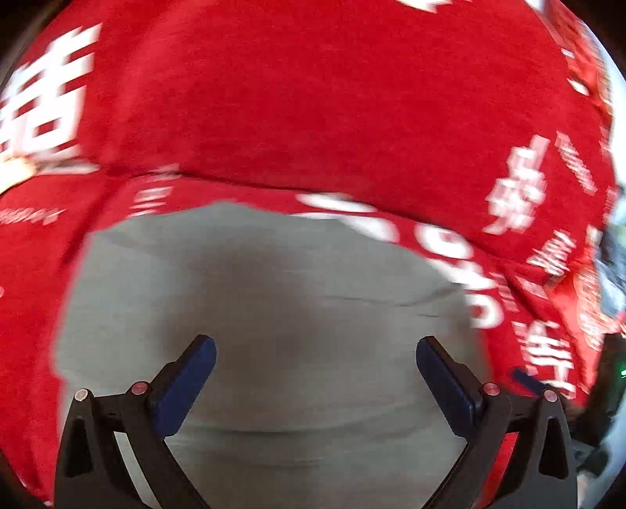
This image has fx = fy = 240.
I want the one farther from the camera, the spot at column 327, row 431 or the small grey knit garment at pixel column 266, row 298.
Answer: The small grey knit garment at pixel column 266, row 298
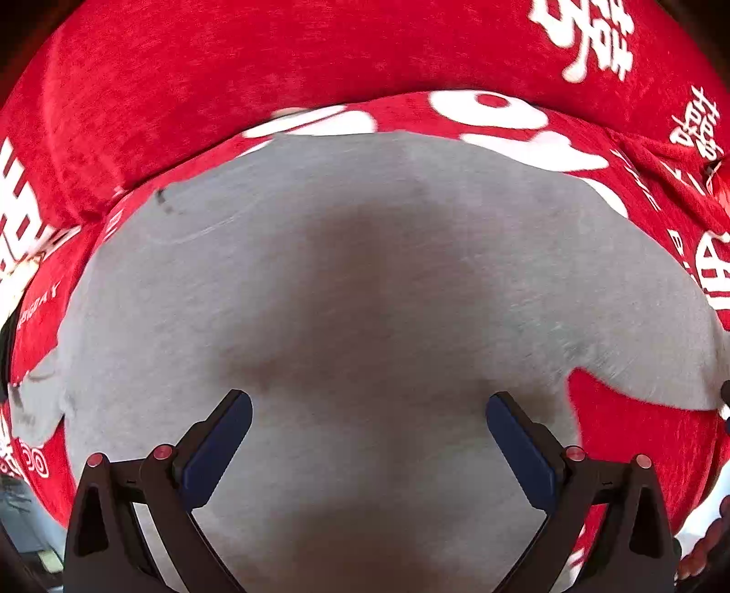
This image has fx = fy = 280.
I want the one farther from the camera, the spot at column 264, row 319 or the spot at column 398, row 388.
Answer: The spot at column 264, row 319
